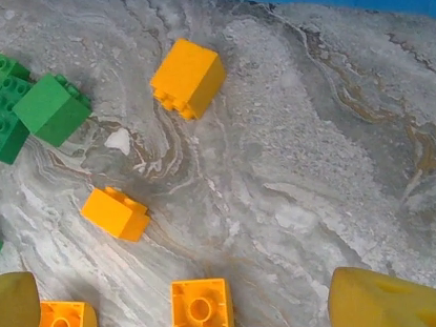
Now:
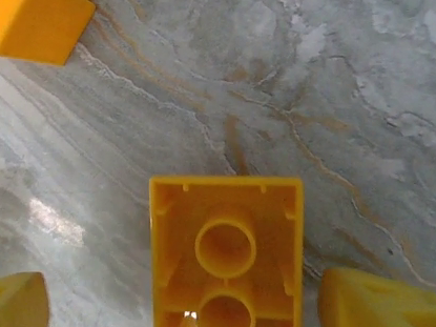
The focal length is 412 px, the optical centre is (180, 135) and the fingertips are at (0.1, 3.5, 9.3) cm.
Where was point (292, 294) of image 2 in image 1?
[225, 325]
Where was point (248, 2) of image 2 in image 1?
[209, 214]
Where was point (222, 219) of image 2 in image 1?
[198, 297]
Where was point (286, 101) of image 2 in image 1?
[226, 252]
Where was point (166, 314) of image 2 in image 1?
out of view
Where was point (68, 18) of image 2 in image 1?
[140, 223]
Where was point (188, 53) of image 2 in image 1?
[187, 235]
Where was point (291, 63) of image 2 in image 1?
[227, 236]
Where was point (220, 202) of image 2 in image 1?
[198, 292]
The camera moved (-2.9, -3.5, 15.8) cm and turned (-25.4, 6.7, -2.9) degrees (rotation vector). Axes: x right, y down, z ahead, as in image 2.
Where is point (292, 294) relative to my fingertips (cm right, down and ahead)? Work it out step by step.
In image 1: (225, 325)
Lens distortion: small
Corrected for the turn = (225, 325) rotated by (25.4, -6.7, 2.9) degrees = (170, 131)
Shift in y = 131 - 294 = -163 px
Pixels from centre = 131 - 135 = -4 px
Depth = (focal length · move down - pixels from centre · move ahead) / shift = (412 · (-3.5) - (-4) · 15.8) / (-163) = (-1442 - (-63.2)) / (-163) = -1378.8 / (-163) = 8.5 cm
Right of the camera = (x - centre x) · depth / focal length = (292 - 180) · 8.5 / 412 = 2.3 cm
Down from the camera = (y - centre y) · depth / focal length = (294 - 135) · 8.5 / 412 = 3.3 cm
Offset = (right, down, depth) - fingertips = (2.3, 3.3, 8.5) - (0.1, 3.5, 9.3) = (2.2, -0.2, -0.8) cm
Between the fingers? maybe
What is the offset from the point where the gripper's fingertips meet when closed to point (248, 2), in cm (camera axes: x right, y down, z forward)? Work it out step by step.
In image 1: (209, 214)
Lens distortion: small
Corrected for the turn = (209, 214) rotated by (25.4, -6.7, 2.9) degrees = (161, 28)
Shift in x = 161 - 248 = -87 px
Pixels from centre = 161 - 180 = -19 px
Depth = (focal length · move right - pixels from centre · move ahead) / shift = (412 · (-2.9) - (-19) · 15.8) / (-87) = (-1194.8 - (-300.2)) / (-87) = -894.6 / (-87) = 10.3 cm
Right of the camera = (x - centre x) · depth / focal length = (248 - 180) · 10.3 / 412 = 1.7 cm
Down from the camera = (y - centre y) · depth / focal length = (2 - 135) · 10.3 / 412 = -3.3 cm
Offset = (right, down, depth) - fingertips = (1.7, -3.3, 10.3) - (0.1, 3.5, 9.3) = (1.6, -6.8, 1.0) cm
Between the fingers? no
